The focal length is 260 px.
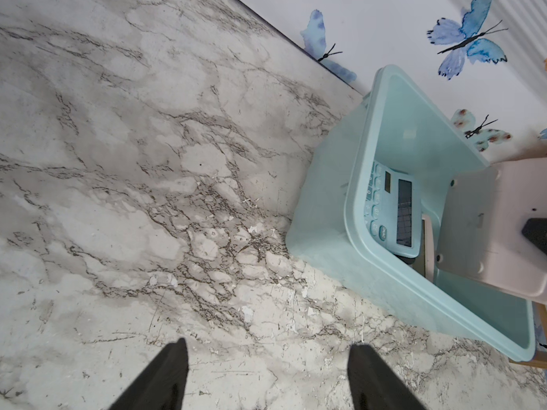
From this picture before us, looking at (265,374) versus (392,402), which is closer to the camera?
(392,402)

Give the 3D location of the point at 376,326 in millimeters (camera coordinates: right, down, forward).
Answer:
(145, 162, 380)

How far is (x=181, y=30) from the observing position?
13.20 inches

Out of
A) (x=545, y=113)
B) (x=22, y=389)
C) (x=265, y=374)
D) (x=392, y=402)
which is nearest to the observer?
(x=392, y=402)

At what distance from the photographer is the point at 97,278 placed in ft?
0.751

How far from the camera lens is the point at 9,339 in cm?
19.2

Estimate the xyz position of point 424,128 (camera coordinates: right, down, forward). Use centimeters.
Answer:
(18.2, -8.7, 32.6)

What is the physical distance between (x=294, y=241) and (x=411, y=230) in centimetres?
16.5

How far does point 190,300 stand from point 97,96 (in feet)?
0.710

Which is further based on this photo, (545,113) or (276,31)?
(545,113)

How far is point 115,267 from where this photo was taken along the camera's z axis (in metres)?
0.238

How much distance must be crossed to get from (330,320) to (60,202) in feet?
1.041

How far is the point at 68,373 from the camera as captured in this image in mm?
205

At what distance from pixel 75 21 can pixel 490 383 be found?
80.2 cm

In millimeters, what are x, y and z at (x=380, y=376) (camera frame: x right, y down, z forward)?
(30, 45, 74)

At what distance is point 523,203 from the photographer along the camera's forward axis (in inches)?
8.77

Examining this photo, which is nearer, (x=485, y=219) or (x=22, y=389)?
(x=22, y=389)

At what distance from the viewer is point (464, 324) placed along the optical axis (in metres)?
0.244

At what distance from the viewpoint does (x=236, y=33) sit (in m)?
0.382

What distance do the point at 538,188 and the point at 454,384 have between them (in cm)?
36.9

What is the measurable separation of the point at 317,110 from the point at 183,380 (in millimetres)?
405

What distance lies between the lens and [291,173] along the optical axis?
0.369m

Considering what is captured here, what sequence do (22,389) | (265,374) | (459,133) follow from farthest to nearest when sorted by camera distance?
(459,133)
(265,374)
(22,389)
